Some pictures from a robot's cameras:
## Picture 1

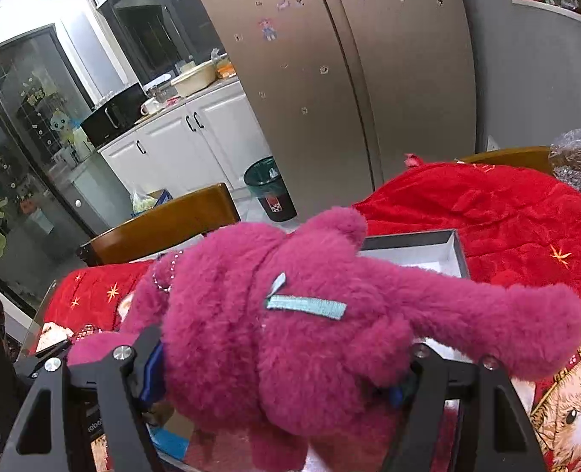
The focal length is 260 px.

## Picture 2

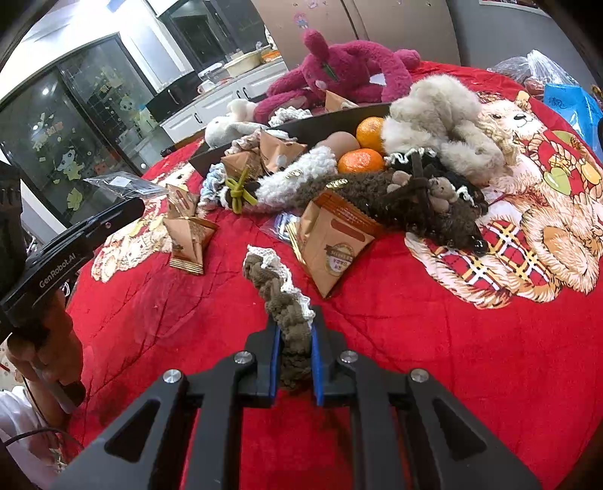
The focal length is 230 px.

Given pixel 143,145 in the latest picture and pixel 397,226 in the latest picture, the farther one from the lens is pixel 143,145 in the latest picture.
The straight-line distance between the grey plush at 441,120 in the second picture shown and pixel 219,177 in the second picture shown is 21.5 cm.
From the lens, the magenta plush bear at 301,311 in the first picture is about 7.8 cm away.
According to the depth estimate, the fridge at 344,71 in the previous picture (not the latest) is 77.6 cm from the camera.
